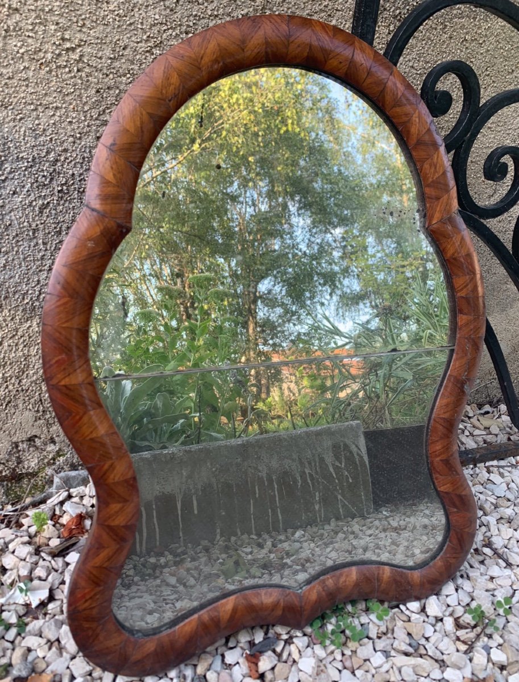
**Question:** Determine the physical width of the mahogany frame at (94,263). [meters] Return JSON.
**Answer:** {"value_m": 0.468}

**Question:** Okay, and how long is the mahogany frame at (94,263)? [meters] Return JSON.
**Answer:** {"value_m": 0.700}

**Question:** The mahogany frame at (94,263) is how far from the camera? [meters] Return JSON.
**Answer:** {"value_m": 0.667}

